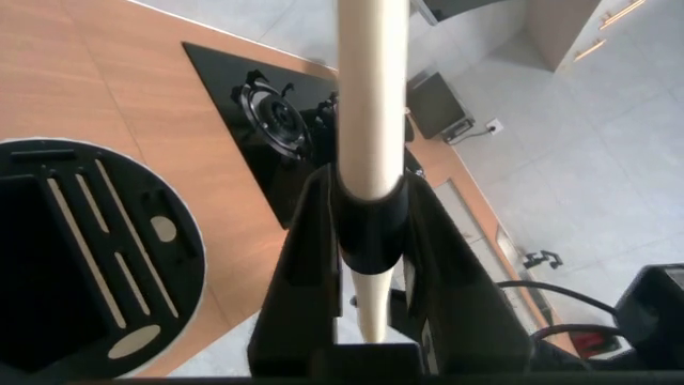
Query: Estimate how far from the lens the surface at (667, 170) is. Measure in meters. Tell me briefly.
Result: The distance from the camera to the surface at (667, 170) is 1.50 metres.
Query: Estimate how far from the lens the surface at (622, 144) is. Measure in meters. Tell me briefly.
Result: The distance from the camera to the surface at (622, 144) is 1.63 metres.
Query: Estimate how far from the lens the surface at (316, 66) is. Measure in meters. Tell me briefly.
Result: The distance from the camera to the surface at (316, 66) is 1.16 metres.
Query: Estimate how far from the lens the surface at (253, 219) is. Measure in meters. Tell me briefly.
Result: The distance from the camera to the surface at (253, 219) is 0.59 metres.
